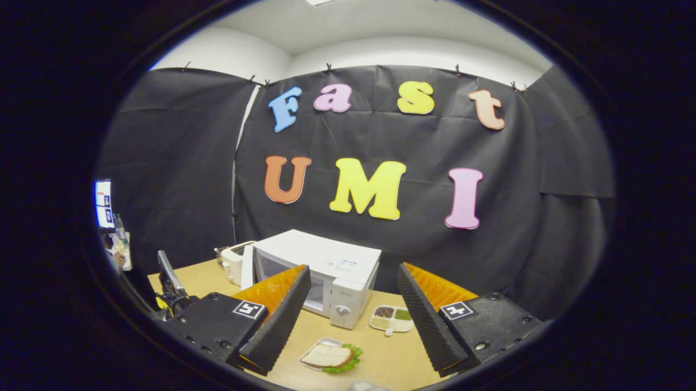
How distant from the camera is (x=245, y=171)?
106.4 cm

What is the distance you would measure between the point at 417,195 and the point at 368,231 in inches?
11.86

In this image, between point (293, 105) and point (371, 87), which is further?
point (293, 105)

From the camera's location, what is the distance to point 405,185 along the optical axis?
76.5 centimetres

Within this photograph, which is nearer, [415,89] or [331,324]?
[331,324]

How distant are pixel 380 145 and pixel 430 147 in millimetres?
246

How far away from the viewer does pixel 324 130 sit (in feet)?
2.882

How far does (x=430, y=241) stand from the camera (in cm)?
71.5

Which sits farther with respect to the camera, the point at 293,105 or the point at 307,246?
the point at 293,105

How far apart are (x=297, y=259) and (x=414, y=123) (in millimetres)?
823

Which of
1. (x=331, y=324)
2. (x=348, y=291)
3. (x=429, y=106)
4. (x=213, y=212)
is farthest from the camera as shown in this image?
(x=213, y=212)

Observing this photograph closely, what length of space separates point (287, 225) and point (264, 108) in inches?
38.24

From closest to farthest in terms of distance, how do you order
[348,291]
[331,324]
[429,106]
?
[348,291] < [331,324] < [429,106]

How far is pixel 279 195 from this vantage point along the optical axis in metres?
0.981

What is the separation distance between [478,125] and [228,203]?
5.326ft

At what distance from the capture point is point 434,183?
0.717 meters

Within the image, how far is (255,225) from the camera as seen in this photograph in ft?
3.447

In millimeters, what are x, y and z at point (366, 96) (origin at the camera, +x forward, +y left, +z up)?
(796, -82, 646)

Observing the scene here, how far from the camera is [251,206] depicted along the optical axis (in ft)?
3.446

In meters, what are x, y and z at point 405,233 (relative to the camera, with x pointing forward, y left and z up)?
(0.761, -0.252, -0.174)

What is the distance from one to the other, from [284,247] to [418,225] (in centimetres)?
57.5

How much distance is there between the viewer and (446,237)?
688 millimetres

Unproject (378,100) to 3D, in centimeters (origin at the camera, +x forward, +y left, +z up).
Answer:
(77.5, -14.6, 60.2)
